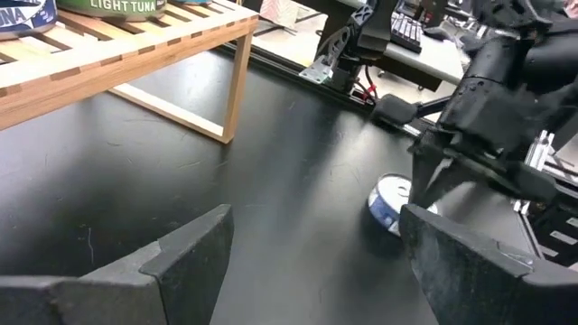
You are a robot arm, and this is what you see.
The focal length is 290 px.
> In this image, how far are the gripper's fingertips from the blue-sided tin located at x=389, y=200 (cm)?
~26.1 cm
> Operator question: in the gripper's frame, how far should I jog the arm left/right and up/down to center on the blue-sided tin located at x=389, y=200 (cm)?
right: 10.5 cm and down: 10.2 cm
